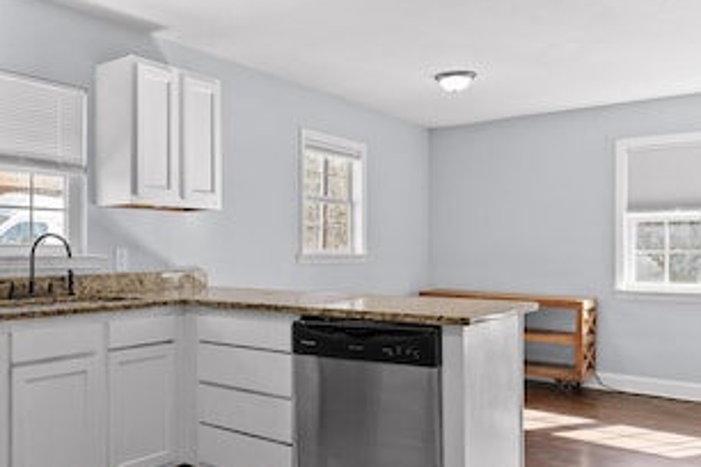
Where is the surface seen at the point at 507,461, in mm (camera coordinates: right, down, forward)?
(592, 900, 2896)

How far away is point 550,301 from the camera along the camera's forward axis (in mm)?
6352

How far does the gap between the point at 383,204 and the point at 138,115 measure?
3.34 m

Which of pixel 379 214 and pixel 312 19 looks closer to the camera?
pixel 312 19

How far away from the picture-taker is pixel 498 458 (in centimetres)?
281

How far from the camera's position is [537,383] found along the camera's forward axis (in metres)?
6.65

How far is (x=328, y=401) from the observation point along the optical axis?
2.81m

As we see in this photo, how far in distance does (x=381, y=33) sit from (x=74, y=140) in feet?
6.37

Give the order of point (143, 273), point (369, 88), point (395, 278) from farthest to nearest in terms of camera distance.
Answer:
point (395, 278) > point (369, 88) > point (143, 273)

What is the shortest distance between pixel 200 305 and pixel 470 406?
4.39ft

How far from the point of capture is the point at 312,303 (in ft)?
9.95

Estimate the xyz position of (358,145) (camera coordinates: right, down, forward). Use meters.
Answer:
(0.03, -0.75, 6.16)

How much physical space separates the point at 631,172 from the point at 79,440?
5.33m

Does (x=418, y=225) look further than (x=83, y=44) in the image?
Yes

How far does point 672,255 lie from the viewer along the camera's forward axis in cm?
648

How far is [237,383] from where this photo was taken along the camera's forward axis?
314 cm

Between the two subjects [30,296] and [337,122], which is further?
[337,122]

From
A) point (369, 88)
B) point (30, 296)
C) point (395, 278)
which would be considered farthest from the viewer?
point (395, 278)

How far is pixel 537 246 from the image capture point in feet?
22.7

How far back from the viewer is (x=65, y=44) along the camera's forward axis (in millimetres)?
3528

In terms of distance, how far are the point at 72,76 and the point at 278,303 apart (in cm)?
171

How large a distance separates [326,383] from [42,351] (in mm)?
1153

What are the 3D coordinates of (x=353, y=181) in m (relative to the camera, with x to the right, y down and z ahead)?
(-0.01, -0.44, 6.22)
